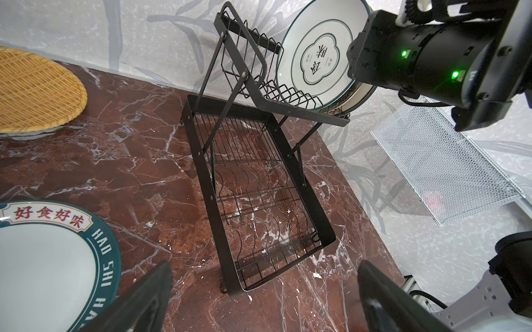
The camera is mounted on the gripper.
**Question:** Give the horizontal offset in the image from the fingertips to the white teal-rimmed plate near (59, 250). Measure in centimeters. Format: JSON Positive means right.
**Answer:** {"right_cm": -26.9}

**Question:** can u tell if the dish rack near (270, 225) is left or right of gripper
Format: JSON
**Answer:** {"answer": "right"}

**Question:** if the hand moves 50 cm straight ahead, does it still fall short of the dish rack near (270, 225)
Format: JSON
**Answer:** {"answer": false}

